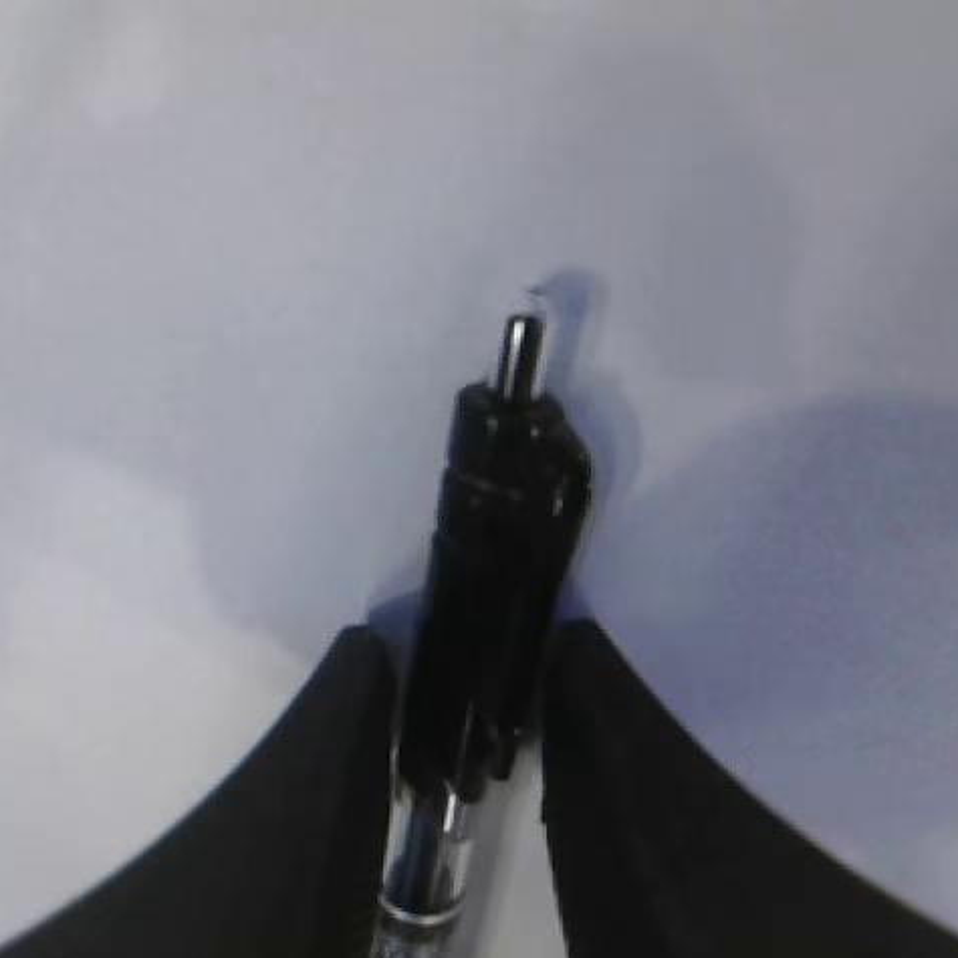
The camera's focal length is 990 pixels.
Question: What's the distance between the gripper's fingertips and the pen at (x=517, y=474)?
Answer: 3.3 cm

